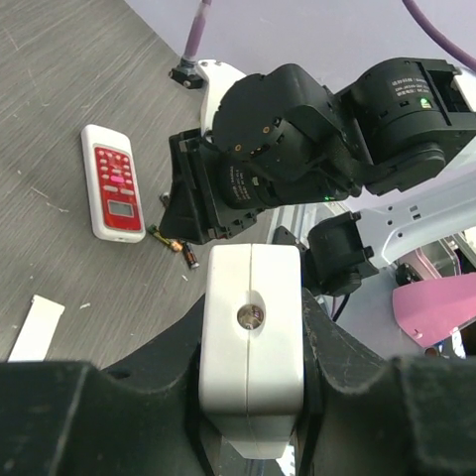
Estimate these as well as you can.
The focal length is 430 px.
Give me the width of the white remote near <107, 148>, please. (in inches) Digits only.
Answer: 2.1
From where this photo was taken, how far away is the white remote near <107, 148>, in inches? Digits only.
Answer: 18.2
